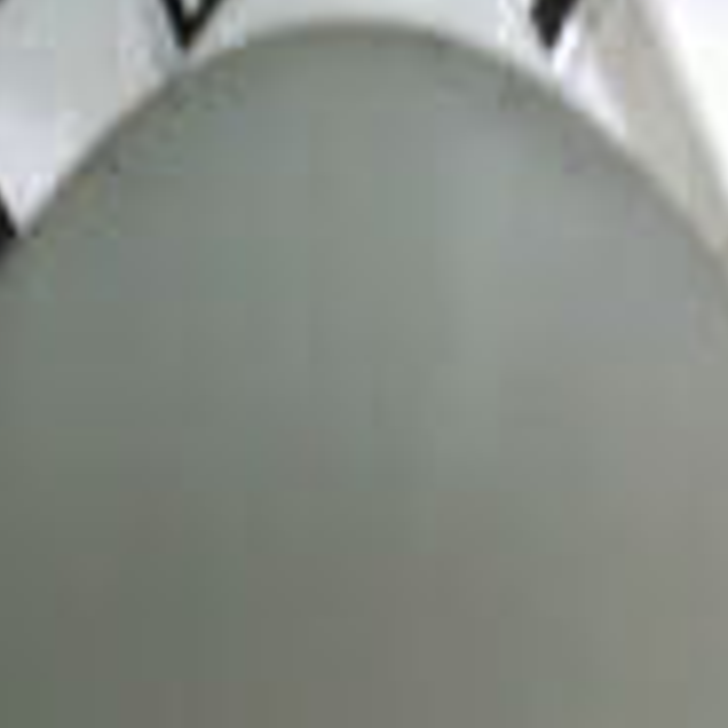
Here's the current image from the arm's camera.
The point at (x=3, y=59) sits 18.3 centimeters from the camera.
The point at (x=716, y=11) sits 16.8 centimeters from the camera.
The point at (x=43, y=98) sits 18.2 centimeters from the camera.
